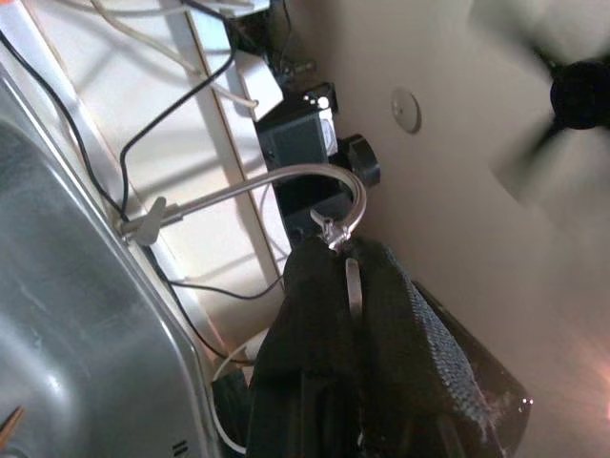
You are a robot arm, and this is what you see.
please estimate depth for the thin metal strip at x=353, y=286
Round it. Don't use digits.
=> eight centimetres
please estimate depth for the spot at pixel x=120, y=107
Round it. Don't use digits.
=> fifty-one centimetres
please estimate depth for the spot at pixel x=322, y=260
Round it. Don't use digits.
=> eight centimetres
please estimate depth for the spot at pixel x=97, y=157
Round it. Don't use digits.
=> fifty-one centimetres
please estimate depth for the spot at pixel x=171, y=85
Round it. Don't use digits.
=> fifty-one centimetres
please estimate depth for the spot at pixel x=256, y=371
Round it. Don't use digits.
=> six centimetres
